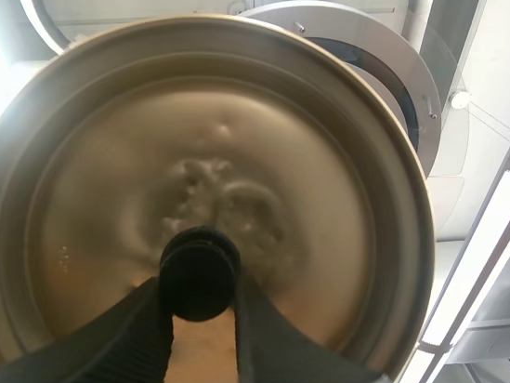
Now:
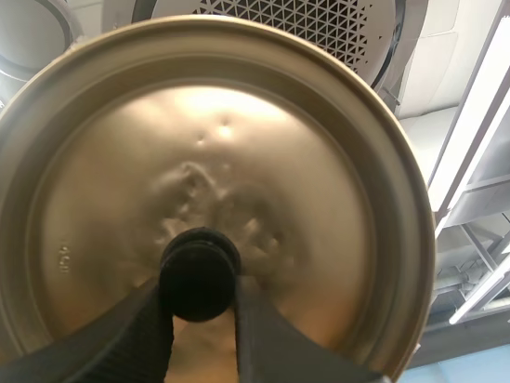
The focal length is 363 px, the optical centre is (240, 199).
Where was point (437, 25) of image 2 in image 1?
[446, 167]
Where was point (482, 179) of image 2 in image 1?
[486, 319]
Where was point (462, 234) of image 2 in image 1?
[465, 375]
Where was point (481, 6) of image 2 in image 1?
[486, 156]
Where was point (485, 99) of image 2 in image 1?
[490, 241]
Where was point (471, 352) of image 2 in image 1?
out of view
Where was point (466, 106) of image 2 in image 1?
[472, 244]
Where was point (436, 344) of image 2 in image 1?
out of view
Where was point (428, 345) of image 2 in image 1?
out of view
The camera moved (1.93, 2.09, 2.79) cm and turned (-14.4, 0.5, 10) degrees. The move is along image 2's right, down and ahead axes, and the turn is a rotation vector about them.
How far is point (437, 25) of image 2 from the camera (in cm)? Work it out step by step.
In image 1: (446, 167)
Lens distortion: small
Corrected for the turn = (446, 167) rotated by (14.4, -0.5, -10) degrees = (438, 33)
Disparity in y = 33 − 25 = 8 px, too small to triangulate
Depth ≈ 120.0 cm
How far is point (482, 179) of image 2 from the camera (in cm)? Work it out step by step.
In image 1: (486, 319)
Lens distortion: small
Corrected for the turn = (486, 319) rotated by (14.4, -0.5, -10) degrees = (482, 182)
Disparity in y = 182 − 179 = 3 px, too small to triangulate
Depth ≈ 208.2 cm
